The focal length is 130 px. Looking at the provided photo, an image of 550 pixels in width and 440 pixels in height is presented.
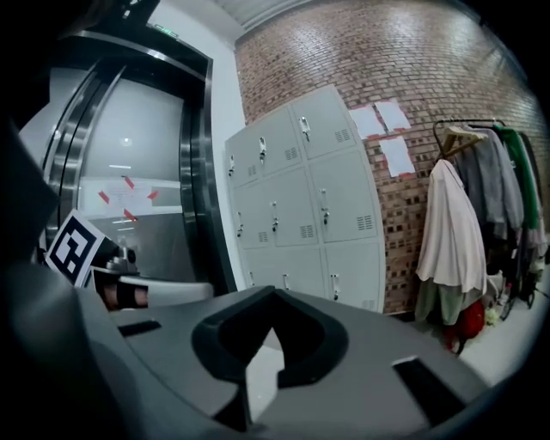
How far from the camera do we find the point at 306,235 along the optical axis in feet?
2.21

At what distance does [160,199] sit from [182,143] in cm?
51.5

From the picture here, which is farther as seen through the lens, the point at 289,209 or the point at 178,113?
the point at 178,113

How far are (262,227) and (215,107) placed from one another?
1.22 meters

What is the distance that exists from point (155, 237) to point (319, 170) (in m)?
1.03

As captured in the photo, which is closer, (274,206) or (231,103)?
(274,206)

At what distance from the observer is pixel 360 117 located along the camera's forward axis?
0.78 m

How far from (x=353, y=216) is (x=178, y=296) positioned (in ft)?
2.15

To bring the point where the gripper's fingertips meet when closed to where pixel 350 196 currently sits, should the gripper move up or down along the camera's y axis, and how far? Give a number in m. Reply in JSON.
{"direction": "up", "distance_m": 0.156}

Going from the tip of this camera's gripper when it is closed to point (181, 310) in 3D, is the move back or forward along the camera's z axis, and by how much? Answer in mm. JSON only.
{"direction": "back", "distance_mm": 56}

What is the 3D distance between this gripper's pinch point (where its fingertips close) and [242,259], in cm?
88.2

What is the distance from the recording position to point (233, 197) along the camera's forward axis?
0.92 metres

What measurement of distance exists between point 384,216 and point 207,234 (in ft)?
4.21

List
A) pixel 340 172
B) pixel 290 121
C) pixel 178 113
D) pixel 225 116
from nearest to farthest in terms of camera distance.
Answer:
pixel 340 172
pixel 290 121
pixel 178 113
pixel 225 116

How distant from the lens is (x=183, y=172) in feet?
2.76

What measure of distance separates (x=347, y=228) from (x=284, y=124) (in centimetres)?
69.2

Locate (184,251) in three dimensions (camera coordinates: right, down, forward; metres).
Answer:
(-0.623, 0.229, 0.767)

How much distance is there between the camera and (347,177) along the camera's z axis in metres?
0.55

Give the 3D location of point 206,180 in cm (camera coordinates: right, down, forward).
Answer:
(-46.3, -25.2, 79.8)

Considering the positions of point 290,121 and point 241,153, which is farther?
point 241,153

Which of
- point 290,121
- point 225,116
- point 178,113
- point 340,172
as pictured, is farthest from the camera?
point 225,116

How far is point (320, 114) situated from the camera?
578mm

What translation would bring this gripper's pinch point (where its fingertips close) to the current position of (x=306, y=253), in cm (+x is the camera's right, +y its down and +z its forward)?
(17.8, 14.3, 57.4)

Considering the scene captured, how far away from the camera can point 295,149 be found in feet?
2.19

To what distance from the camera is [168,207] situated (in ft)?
2.39

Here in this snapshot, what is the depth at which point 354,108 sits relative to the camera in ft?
2.59

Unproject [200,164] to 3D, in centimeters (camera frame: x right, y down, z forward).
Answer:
(-54.7, -39.4, 83.4)
